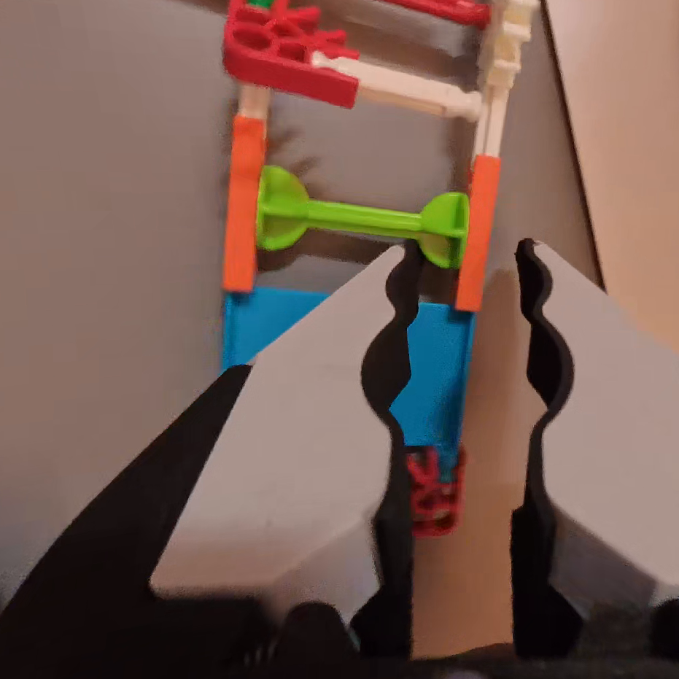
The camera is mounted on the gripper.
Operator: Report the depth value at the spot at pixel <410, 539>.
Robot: 0.080 m
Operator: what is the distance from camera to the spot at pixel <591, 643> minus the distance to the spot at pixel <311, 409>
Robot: -0.033 m
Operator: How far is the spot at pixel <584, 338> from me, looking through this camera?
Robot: 0.093 m
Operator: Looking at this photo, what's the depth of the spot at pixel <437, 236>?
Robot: 0.138 m
